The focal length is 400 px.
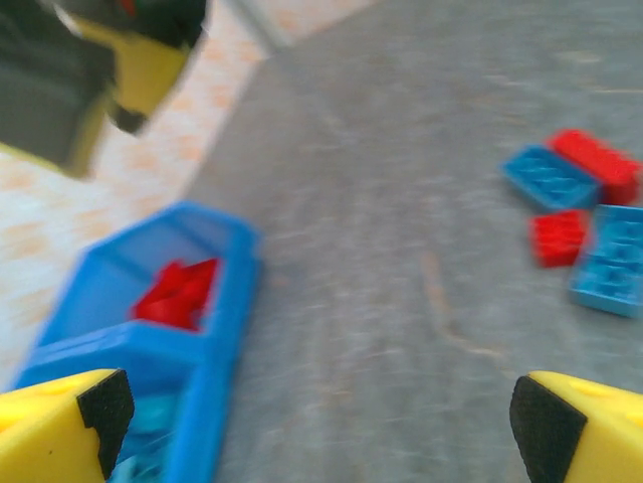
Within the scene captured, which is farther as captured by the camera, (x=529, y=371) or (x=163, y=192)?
(x=163, y=192)

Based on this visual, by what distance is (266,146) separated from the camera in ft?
2.073

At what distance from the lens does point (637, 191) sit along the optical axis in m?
0.262

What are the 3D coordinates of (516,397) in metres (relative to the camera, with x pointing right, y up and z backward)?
(0.047, -0.037, -0.093)

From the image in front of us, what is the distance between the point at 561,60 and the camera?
1.214 feet

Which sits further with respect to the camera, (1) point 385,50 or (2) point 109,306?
(1) point 385,50

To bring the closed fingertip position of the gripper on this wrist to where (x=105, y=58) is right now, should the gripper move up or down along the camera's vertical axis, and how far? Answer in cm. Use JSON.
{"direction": "up", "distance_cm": 10.0}

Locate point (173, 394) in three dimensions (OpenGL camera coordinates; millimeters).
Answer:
(-152, -162, -418)

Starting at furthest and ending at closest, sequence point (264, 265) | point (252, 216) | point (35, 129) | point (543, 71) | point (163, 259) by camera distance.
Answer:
point (252, 216) → point (163, 259) → point (264, 265) → point (543, 71) → point (35, 129)

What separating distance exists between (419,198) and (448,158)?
0.167ft

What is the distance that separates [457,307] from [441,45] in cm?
36.6

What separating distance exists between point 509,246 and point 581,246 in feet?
0.166

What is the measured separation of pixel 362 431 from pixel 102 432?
24.1 cm

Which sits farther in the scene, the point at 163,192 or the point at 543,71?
the point at 163,192

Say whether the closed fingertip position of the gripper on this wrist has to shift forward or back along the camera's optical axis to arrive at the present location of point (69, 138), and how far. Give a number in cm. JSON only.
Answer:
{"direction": "forward", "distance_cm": 5.1}

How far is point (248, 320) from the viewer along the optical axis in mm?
426

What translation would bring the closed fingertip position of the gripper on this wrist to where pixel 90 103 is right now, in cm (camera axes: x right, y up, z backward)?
(-8.2, 8.4, -4.6)

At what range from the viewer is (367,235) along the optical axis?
394 millimetres

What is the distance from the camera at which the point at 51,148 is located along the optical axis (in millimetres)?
149

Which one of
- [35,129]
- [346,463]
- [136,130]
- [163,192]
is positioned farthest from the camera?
[163,192]

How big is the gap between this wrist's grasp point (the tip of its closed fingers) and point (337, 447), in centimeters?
23.1

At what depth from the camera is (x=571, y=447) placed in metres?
0.074

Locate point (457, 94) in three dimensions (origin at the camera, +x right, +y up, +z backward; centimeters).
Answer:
(15.5, 16.3, -43.1)

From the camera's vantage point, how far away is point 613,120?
307 millimetres

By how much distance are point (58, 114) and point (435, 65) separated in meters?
0.454

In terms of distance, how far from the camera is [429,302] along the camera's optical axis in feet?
1.028

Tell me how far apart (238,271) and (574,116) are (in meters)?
0.340
